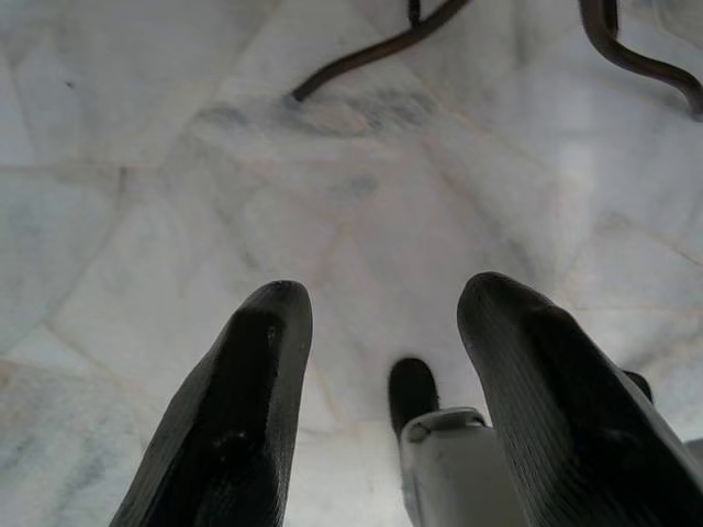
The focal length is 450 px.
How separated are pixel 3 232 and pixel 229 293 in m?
0.451

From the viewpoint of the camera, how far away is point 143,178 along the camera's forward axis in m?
0.775

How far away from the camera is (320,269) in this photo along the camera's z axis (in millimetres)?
699

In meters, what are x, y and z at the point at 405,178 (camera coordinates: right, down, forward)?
(0.081, -0.137, 0.712)

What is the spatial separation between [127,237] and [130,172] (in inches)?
4.84

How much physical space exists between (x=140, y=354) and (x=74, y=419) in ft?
0.469

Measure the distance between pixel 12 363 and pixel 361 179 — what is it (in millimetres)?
636

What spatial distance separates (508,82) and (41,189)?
842 millimetres

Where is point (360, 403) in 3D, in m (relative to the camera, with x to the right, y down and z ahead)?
(0.009, 0.206, 0.663)

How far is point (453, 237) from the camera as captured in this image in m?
0.694

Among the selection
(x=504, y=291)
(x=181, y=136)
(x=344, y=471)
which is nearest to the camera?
(x=504, y=291)

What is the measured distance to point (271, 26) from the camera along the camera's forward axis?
0.816 m

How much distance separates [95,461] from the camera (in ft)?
2.247

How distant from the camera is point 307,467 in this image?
25.82 inches

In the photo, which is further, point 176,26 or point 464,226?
point 176,26

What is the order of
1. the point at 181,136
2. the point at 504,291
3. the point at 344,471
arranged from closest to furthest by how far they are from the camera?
the point at 504,291
the point at 344,471
the point at 181,136

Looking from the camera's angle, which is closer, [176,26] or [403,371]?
[403,371]

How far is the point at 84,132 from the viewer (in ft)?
2.697

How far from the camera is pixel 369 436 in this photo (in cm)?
65.6

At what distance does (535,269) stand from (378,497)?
0.410 m

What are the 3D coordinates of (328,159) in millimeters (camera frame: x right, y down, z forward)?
(-42, -170, 727)

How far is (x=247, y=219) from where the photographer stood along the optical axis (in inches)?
28.41

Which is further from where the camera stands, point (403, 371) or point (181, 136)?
point (181, 136)
